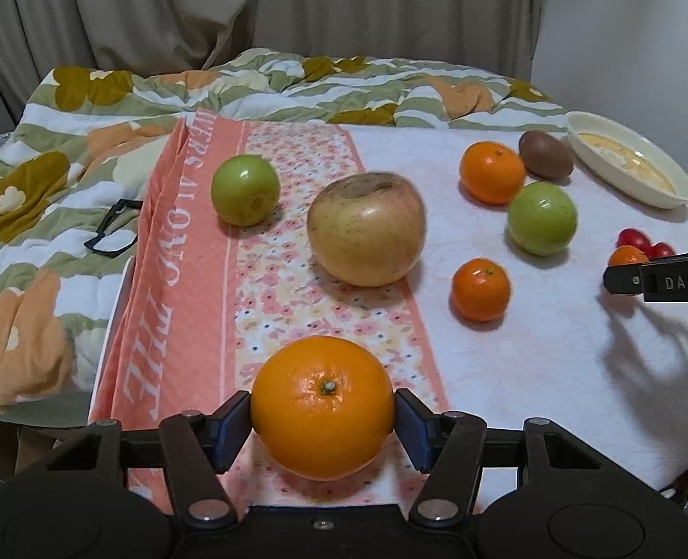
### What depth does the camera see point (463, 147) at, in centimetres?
38.4 centimetres

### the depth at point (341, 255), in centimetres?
21.0 centimetres

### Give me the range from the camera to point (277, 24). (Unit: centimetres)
119.5 centimetres

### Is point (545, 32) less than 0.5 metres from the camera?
no

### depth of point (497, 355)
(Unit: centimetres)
21.1 centimetres

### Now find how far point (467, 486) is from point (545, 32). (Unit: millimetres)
1658 millimetres

